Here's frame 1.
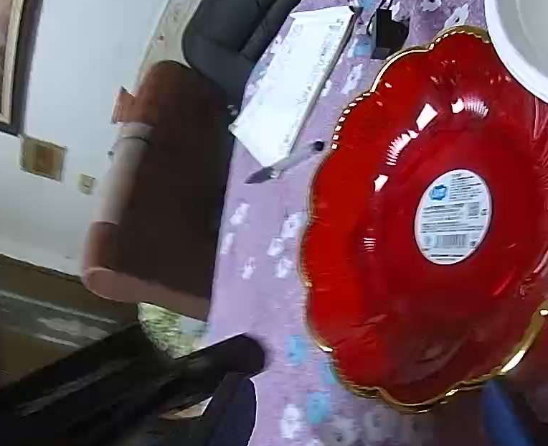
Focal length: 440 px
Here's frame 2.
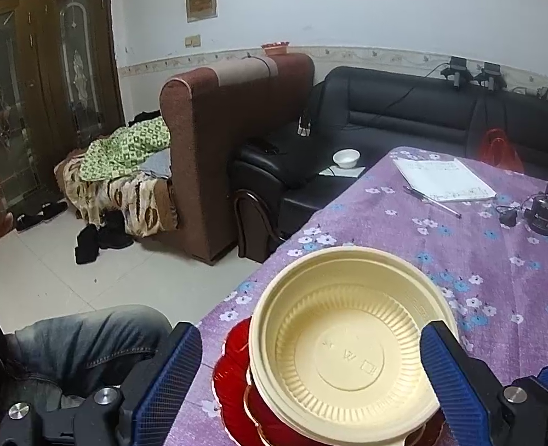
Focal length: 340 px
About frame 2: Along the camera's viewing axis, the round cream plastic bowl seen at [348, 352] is 24 cm out.
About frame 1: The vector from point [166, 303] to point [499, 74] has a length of 134 cm.
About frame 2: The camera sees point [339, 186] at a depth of 144 cm.
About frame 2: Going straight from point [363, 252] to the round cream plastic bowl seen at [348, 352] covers 8 cm.
